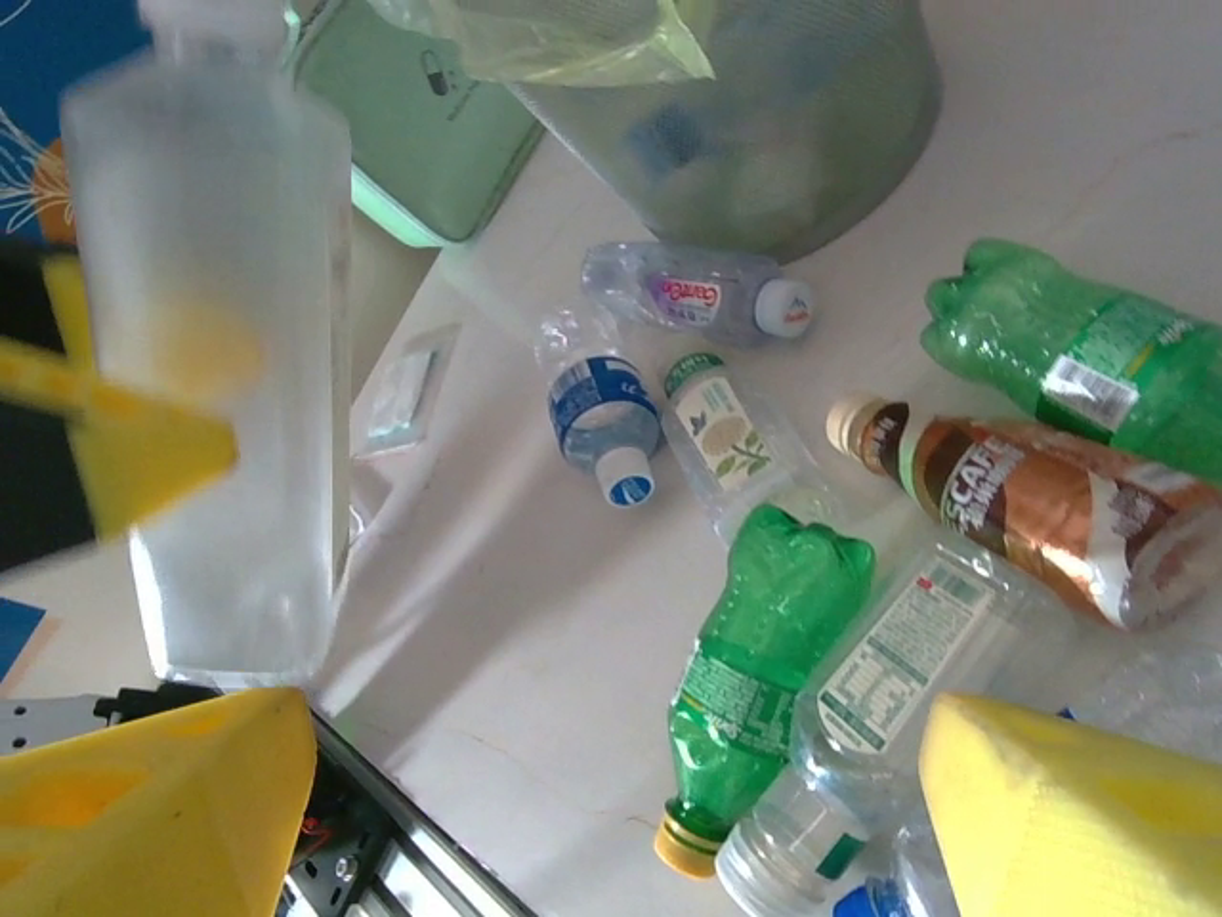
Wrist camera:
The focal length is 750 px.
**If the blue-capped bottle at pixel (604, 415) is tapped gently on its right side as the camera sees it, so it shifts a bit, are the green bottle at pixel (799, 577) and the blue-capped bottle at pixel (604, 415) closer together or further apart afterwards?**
further apart

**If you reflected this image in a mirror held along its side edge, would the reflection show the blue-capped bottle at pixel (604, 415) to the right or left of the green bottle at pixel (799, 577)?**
right

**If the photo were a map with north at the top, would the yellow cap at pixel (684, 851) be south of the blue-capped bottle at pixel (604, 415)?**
yes

